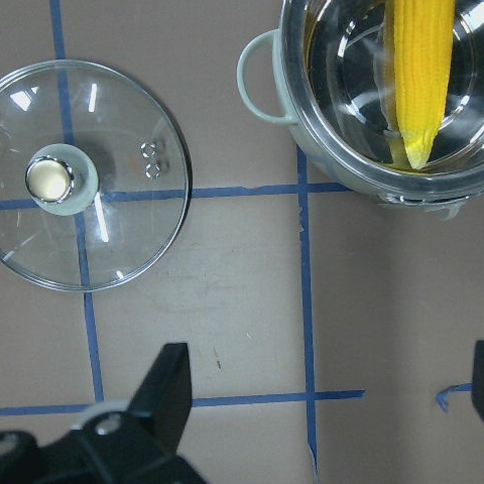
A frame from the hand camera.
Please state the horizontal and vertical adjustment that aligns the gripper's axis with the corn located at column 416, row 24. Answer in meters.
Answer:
0.082 meters right; 0.166 meters up
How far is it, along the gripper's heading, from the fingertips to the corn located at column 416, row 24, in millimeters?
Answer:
approximately 274 millimeters
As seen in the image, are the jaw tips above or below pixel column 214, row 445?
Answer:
above
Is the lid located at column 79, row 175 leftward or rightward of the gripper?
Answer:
left
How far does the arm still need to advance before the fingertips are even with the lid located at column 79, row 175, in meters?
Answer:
approximately 0.306 meters
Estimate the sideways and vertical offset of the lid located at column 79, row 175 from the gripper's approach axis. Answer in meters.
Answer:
0.229 meters left; 0.038 meters up
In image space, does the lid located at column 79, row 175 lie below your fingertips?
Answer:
no
